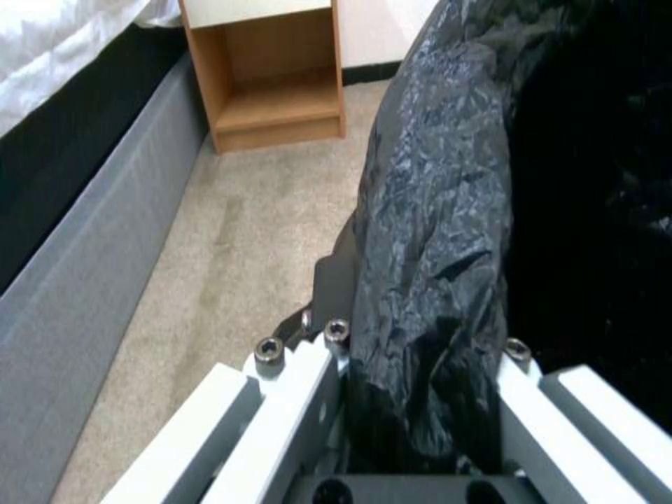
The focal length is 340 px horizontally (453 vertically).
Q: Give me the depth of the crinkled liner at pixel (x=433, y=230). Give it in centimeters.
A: 8.1 cm.
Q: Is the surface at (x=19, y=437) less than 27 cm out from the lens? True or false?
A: False.
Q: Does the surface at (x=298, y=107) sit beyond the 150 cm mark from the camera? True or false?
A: False.
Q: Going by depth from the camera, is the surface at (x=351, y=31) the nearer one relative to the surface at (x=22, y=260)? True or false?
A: False.
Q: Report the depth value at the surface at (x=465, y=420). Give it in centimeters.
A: 7.1 cm.
